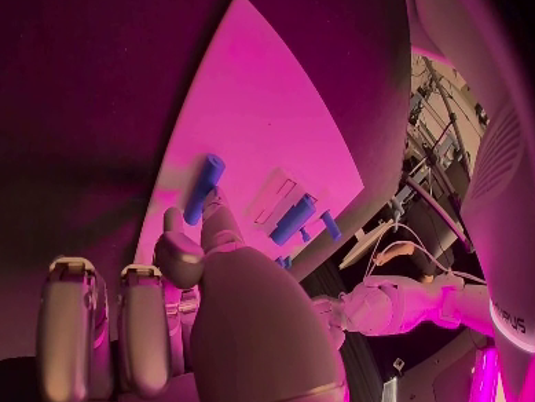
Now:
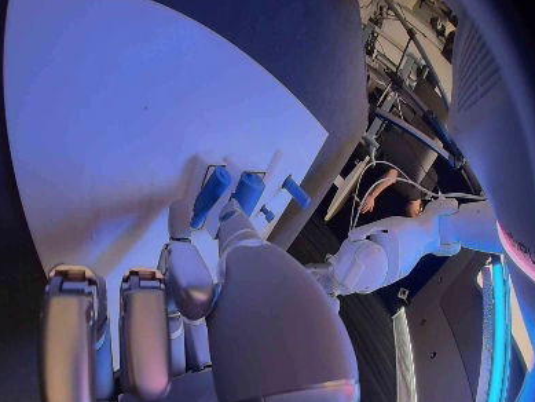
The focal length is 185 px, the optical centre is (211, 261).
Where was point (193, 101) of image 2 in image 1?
[293, 130]
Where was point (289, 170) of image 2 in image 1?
[328, 206]
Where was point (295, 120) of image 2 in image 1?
[344, 167]
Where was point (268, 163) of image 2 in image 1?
[318, 193]
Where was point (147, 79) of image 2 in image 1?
[277, 104]
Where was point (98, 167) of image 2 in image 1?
[227, 143]
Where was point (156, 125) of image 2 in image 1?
[269, 136]
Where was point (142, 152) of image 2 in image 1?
[254, 148]
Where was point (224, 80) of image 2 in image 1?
[313, 124]
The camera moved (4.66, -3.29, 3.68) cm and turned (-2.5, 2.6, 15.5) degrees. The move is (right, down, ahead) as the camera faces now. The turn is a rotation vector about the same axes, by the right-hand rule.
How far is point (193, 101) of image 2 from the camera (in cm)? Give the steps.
Match in image 1: (293, 130)
Lens distortion: too large to triangulate
Estimated depth ≈ 9.3 cm
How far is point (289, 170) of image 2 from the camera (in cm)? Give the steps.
Match in image 1: (328, 206)
Lens distortion: too large to triangulate
Estimated depth ≈ 23.9 cm
